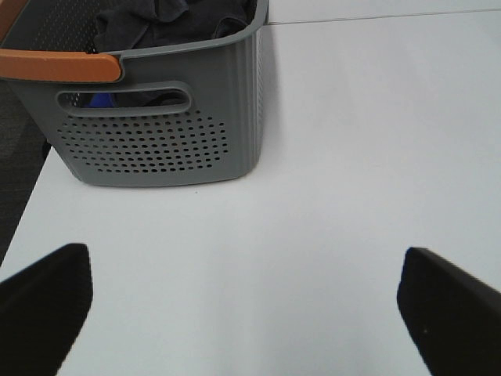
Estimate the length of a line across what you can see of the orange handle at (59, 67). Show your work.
Real size ≈ 2.4 cm
Edge pixels: (59, 81), (61, 51)
Size in pixels = √((61 - 59)² + (81 - 51)²) = 30 px
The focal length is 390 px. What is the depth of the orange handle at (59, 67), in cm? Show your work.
Depth = focal length · real size / size in pixels = 390 · 2.4 / 30 = 31.2 cm
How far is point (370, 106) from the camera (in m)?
0.528
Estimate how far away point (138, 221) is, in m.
0.441
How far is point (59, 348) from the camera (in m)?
0.103
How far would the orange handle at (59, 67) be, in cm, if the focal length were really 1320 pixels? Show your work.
Depth = focal length · real size / size in pixels = 1320 · 2.4 / 30 = 105.6 cm
